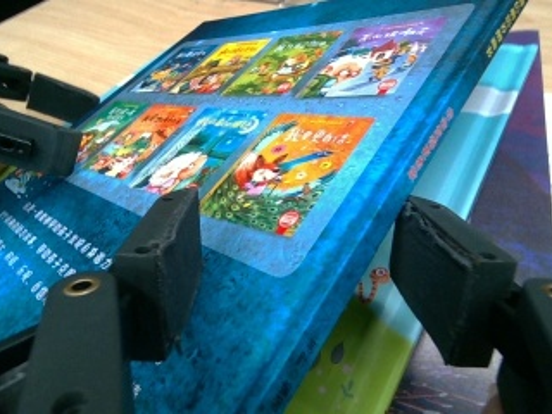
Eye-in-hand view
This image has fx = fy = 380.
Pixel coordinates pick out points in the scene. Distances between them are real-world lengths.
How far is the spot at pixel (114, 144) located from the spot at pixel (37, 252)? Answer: ~6.8 cm
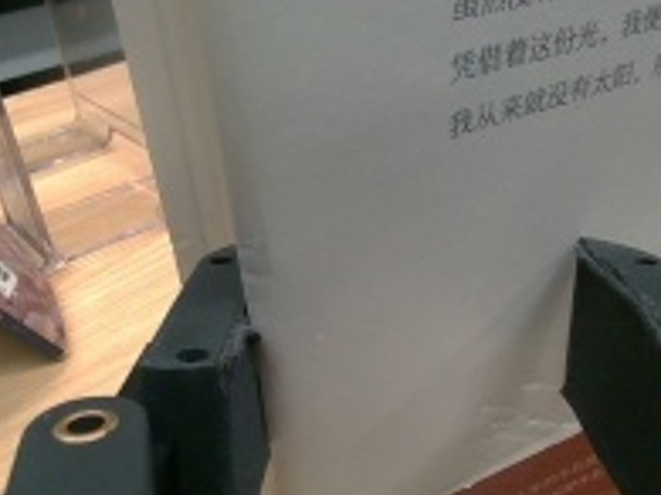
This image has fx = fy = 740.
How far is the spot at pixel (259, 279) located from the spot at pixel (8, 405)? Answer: ~20.7 cm
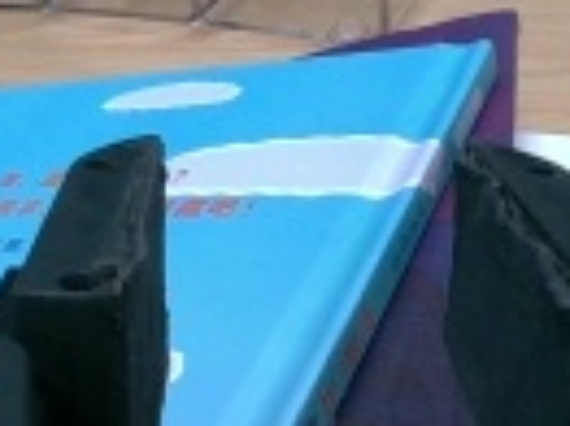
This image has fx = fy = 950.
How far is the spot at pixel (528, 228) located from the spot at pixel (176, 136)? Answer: ~15.0 cm
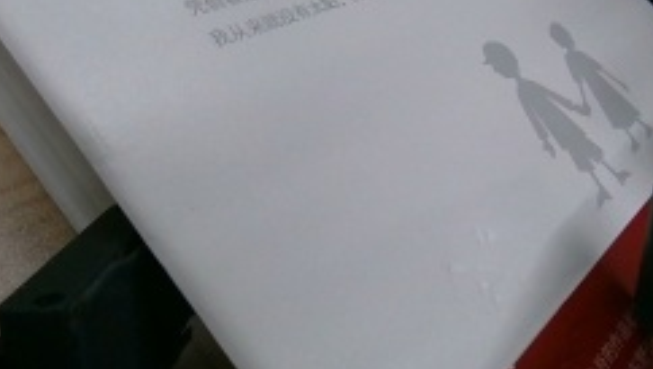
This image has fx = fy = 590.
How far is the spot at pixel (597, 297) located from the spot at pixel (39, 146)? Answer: ~10.7 cm
